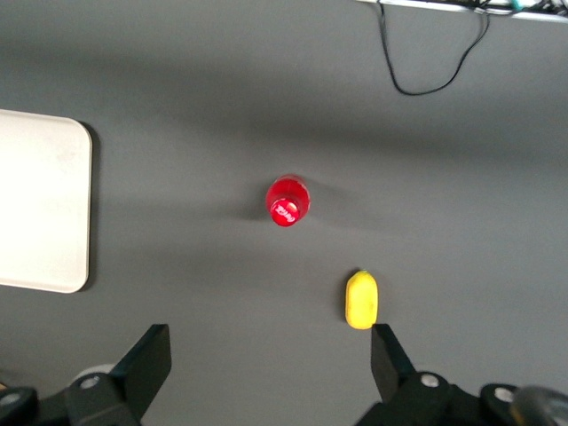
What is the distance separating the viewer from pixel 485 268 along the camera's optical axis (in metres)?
0.519

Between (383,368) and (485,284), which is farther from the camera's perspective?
(485,284)

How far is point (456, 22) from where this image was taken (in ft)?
1.524

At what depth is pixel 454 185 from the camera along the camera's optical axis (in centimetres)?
50.0

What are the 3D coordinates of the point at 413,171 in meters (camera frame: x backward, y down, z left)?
(-0.498, -0.061, -0.182)

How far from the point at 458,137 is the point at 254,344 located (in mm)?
443

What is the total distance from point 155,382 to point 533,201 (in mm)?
563

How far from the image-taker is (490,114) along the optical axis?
483 mm

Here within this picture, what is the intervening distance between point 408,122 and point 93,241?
1.663 feet

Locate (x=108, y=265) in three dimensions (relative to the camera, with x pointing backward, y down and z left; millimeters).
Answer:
(-534, 82, 282)

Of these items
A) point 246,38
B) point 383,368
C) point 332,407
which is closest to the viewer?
point 383,368

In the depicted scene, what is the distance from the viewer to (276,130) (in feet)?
1.620

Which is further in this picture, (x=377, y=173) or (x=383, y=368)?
(x=377, y=173)

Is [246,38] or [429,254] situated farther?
[429,254]

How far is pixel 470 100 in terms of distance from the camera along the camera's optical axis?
48.1cm

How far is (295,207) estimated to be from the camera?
334 millimetres

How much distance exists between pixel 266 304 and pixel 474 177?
366 mm

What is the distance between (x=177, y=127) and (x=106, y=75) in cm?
12.5

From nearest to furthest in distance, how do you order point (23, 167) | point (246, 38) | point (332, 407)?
1. point (246, 38)
2. point (23, 167)
3. point (332, 407)

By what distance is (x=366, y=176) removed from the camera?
1.645ft

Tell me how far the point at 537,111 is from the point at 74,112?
0.667 m

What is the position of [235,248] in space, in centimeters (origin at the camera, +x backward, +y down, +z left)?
(-52.3, 5.3, 8.0)

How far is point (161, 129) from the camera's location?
0.497 meters
